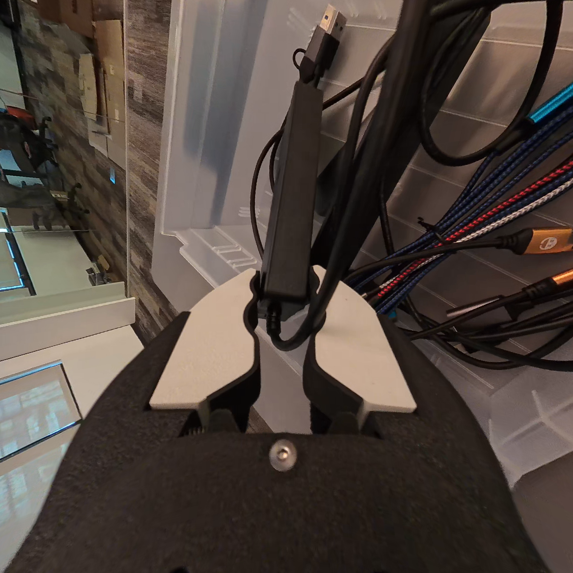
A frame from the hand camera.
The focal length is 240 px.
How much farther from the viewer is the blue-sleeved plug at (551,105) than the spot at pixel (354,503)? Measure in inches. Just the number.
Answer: 2.8
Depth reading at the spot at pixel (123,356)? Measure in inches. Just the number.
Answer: 104.6
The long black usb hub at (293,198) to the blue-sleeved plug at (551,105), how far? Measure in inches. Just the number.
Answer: 5.1
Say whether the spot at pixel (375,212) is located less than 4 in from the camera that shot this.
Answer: No.
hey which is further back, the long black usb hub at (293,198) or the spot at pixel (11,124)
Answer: spot at pixel (11,124)
